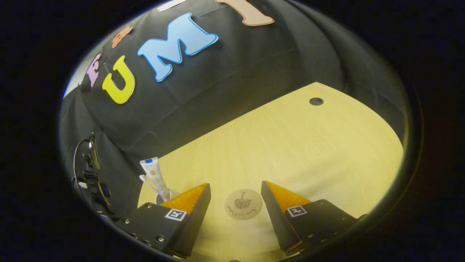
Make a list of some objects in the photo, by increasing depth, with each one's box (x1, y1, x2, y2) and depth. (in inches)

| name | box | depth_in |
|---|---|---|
| white tube | [140, 157, 170, 202] | 8.5 |
| round cork coaster | [225, 189, 262, 220] | 8.8 |

